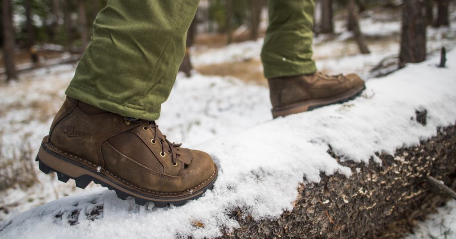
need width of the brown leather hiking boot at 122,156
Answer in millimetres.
Around 126 millimetres.
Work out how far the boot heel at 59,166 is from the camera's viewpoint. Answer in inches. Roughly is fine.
Around 21 inches.
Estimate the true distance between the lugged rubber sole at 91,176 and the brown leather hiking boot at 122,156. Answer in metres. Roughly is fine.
Around 0.06 metres.
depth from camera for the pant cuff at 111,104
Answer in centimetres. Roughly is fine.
Around 51 centimetres.
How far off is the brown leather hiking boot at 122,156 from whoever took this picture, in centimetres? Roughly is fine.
Around 55 centimetres.
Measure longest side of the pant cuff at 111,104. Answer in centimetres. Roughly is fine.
Around 16 centimetres.
